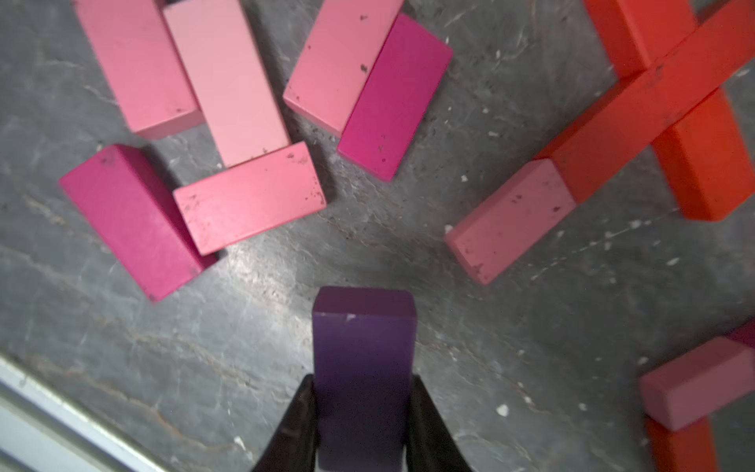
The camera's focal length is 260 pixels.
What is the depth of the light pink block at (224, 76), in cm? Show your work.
True span ≈ 3.0 cm
Endpoints: (194, 88), (262, 62)
Apparent span = √((262 - 194)² + (88 - 62)²) = 73 px
Depth = focal length · true span / apparent span = 260 · 3.0 / 73 = 10.7 cm
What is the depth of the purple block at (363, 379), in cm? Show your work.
True span ≈ 2.9 cm
Endpoints: (314, 379), (411, 379)
Apparent span = 411 - 314 = 97 px
Depth = focal length · true span / apparent span = 260 · 2.9 / 97 = 7.8 cm
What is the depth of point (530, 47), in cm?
13.4
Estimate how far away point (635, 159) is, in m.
0.150
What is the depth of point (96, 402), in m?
0.136
